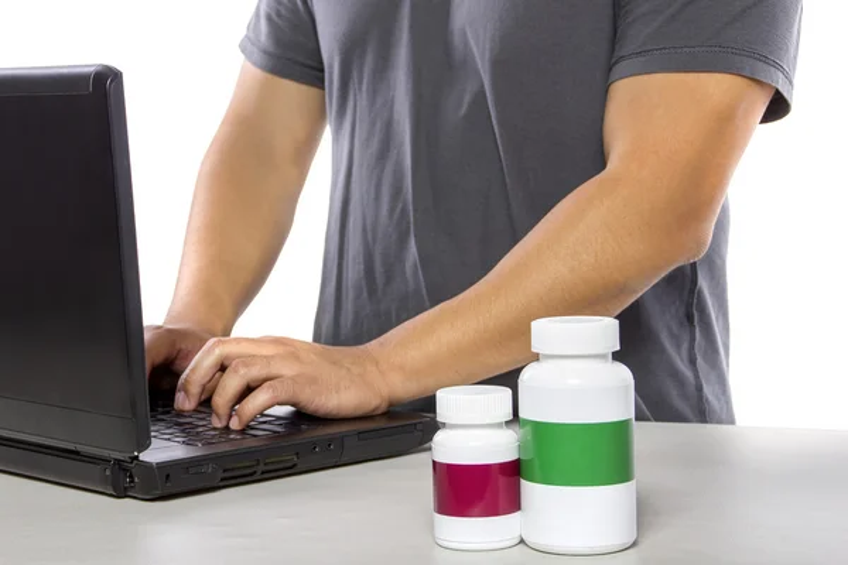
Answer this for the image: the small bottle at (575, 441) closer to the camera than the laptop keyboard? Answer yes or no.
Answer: Yes.
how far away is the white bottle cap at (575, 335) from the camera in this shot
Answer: Roughly 117 cm.
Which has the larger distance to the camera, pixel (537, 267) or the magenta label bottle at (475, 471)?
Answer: Pixel (537, 267).
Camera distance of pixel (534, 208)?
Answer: Roughly 168 cm.
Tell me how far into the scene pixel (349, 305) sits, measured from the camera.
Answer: Roughly 181 cm.
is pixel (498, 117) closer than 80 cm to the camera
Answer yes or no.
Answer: No.
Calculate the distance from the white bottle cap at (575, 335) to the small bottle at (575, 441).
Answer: Roughly 6 cm.
